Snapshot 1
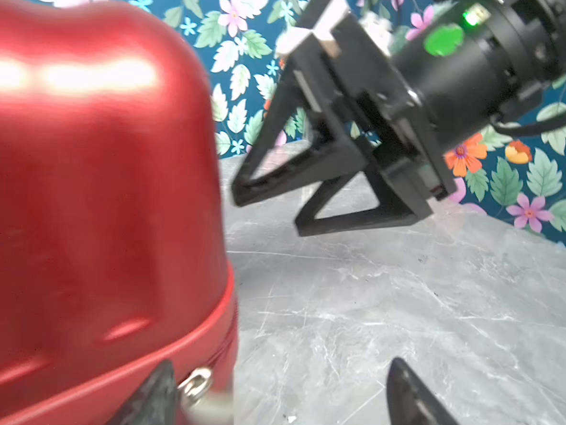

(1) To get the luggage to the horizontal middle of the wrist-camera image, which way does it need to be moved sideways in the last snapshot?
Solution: right
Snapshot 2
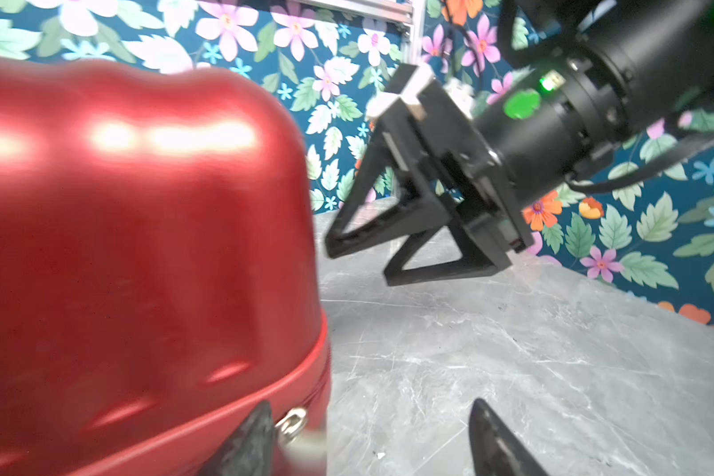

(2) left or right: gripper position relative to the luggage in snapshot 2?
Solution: right
